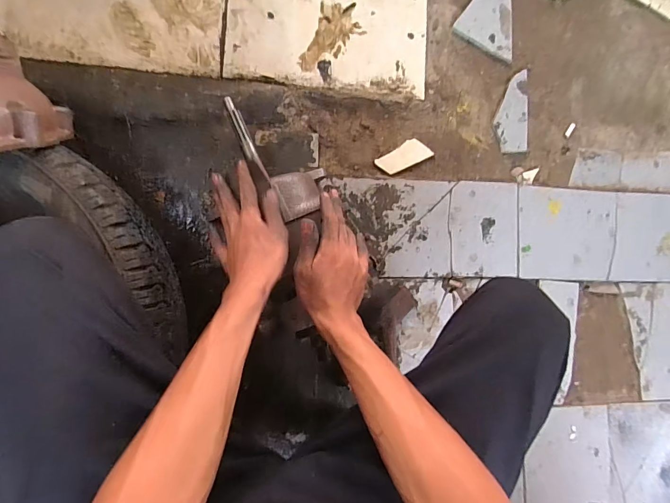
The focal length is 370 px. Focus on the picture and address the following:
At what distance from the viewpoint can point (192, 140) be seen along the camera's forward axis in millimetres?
676

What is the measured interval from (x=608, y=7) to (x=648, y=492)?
3.369ft

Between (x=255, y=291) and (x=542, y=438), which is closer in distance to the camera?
(x=255, y=291)

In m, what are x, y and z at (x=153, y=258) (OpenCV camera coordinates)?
(-0.254, 0.010, 0.522)

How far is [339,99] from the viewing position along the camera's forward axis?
2.377 feet

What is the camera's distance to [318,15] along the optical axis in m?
0.74

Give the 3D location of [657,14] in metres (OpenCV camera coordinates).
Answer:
(0.714, -0.524, 0.828)

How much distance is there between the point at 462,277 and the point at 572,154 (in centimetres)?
36.4

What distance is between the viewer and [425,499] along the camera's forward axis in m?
0.31

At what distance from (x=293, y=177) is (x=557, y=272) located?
0.60 meters

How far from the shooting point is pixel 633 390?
77.3 centimetres

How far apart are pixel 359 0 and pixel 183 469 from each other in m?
0.83

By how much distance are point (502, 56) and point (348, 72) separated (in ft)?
1.08

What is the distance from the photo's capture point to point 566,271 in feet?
2.52

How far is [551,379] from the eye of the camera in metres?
0.42

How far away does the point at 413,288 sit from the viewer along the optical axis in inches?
28.39

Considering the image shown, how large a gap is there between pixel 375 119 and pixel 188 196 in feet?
1.27

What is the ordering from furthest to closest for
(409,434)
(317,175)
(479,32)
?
1. (479,32)
2. (317,175)
3. (409,434)

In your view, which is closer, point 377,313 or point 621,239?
point 377,313

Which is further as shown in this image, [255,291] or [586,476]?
[586,476]

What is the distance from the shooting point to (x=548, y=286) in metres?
0.76

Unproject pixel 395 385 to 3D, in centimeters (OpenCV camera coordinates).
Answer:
(6.1, 13.4, 37.4)

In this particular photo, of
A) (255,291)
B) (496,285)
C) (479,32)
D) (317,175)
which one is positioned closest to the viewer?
(255,291)
